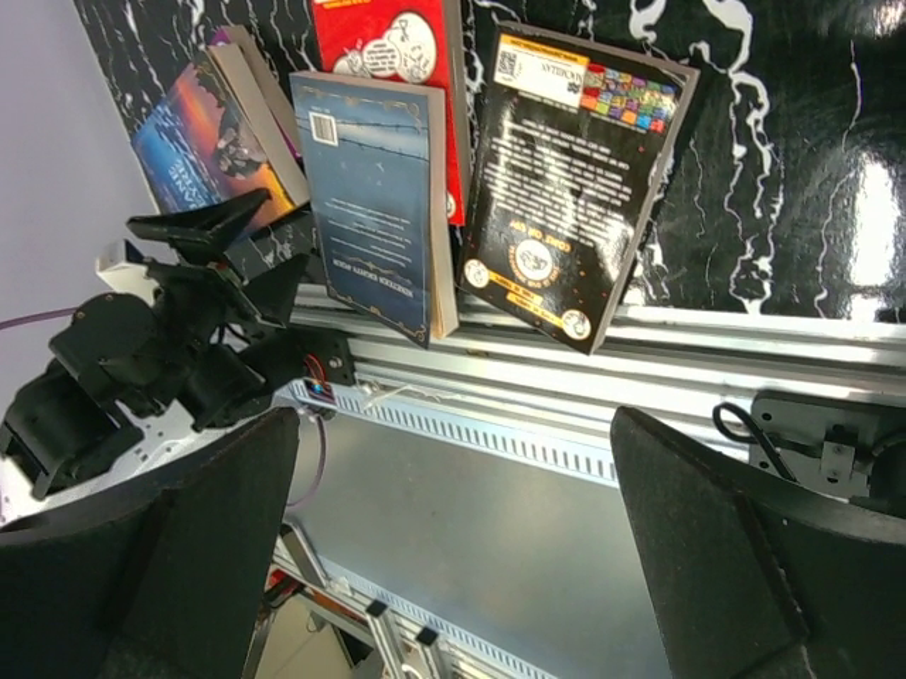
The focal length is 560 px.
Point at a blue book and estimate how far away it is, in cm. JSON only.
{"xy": [373, 137], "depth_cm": 42.1}
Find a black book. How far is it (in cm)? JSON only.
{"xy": [583, 116], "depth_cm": 33.9}
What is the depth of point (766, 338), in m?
0.35
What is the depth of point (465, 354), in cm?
52.2
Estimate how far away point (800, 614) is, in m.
0.07
